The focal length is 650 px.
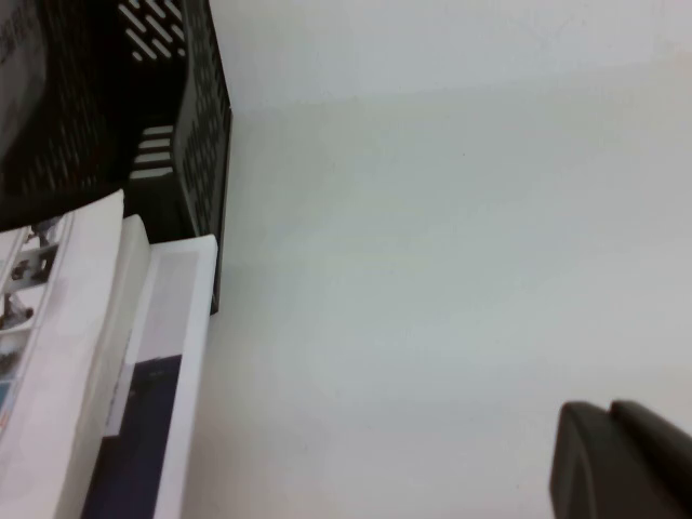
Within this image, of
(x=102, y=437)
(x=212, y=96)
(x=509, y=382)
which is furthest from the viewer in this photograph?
(x=212, y=96)

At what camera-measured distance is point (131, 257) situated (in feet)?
1.02

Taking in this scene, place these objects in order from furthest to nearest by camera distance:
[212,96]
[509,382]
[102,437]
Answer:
1. [212,96]
2. [509,382]
3. [102,437]

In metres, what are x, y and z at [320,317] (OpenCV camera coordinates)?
(-0.014, 0.025, 0.378)

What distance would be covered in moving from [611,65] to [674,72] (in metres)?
0.05

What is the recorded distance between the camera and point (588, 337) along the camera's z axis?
35.4 centimetres

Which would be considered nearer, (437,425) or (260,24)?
(437,425)

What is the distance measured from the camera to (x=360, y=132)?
524 mm

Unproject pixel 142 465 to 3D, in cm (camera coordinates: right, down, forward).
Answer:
(-7.1, 6.7, 23.1)

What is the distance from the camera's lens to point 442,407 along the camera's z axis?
0.33m

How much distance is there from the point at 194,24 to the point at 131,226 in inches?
6.84

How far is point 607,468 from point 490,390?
0.25m

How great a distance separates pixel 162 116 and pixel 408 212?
0.766ft

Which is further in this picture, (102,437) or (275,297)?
(275,297)

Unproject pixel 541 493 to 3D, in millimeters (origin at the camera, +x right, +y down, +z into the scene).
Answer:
(86, 96, 290)

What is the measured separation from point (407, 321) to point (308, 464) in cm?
10.3

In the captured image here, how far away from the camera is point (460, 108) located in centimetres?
54.1

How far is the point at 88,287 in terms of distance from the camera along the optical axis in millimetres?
295

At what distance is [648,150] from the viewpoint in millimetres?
481

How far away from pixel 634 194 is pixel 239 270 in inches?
10.54

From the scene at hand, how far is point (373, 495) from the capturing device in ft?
0.96

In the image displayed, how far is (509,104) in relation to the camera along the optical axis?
542 mm

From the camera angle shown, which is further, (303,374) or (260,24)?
(260,24)
